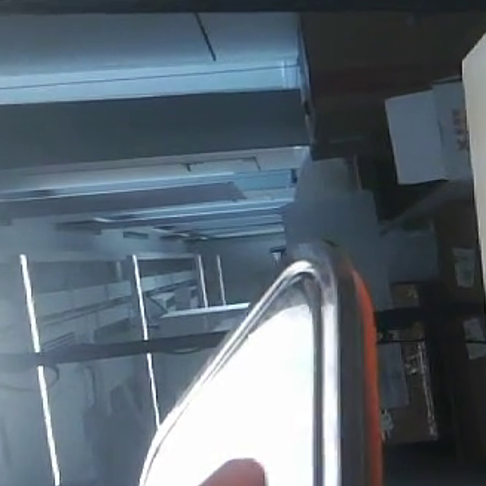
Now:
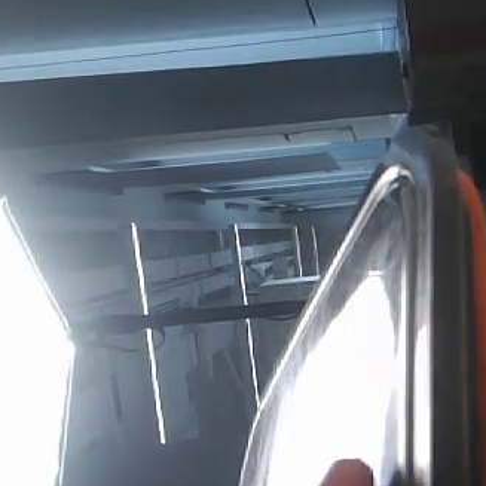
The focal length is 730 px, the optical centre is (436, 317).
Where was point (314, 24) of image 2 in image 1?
[214, 60]
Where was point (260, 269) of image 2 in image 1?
[161, 300]
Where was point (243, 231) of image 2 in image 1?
[142, 261]
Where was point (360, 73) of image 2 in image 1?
[262, 107]
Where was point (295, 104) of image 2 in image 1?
[196, 136]
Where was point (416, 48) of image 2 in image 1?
[316, 89]
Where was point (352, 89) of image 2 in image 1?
[255, 122]
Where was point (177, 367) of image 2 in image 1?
[72, 405]
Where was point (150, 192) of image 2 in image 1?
[42, 222]
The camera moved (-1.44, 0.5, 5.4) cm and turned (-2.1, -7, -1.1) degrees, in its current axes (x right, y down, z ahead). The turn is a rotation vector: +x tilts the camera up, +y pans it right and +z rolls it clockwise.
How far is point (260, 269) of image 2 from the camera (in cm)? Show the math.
Match in image 1: (161, 300)
Lens distortion: small
Without the rotation = (161, 300) rotated by (2.1, 7, 1.1) degrees = (259, 270)
Parallax in x = 259 - 260 = -1 px, too small to triangulate
Estimated depth ≈ 455.0 cm
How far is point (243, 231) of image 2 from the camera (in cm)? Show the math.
Match in image 1: (142, 261)
Lens distortion: small
Without the rotation = (142, 261) rotated by (2.1, 7, 1.1) degrees = (242, 232)
Parallax in x = 242 - 243 = -1 px, too small to triangulate
Estimated depth ≈ 453.6 cm
